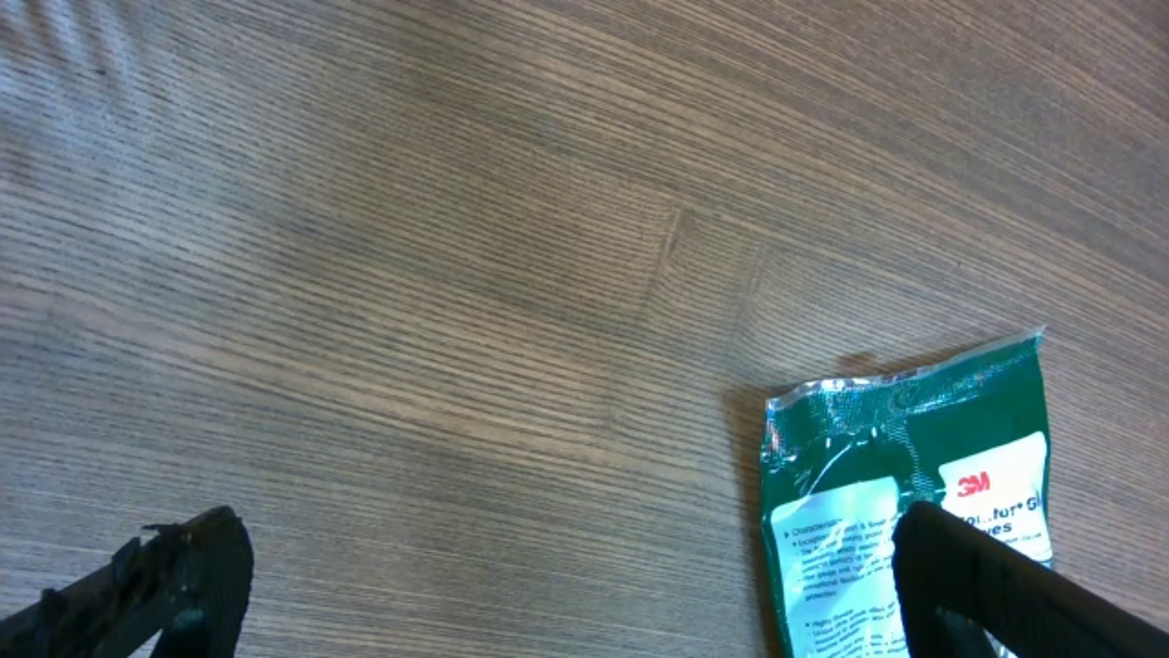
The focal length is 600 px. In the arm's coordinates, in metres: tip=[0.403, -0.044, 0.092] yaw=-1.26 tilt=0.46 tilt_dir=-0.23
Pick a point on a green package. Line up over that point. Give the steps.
Green package: pixel (926, 432)
Spot straight below the gripper: (504, 413)
Offset right in the image: about 0.160 m
Offset up in the image: about -0.012 m
Image right, in the arm's axes = (cos(yaw), sin(yaw)) = (cos(-1.26), sin(-1.26)) = (0.306, -0.952)
Image up, in the arm's axes = (-sin(yaw), cos(yaw)) = (0.952, 0.306)
Move = offset right * image right + offset up * image up = 0.160 * (0.306, -0.952) + (-0.012) * (0.952, 0.306) = (0.038, -0.156) m
New position = tip + move = (0.403, -0.044) + (0.038, -0.156) = (0.441, -0.200) m
Length of the move = sqrt(0.038^2 + (-0.156)^2) = 0.161 m
Lined up to begin with (within 0.02 m)? 0.161 >= 0.02, so no
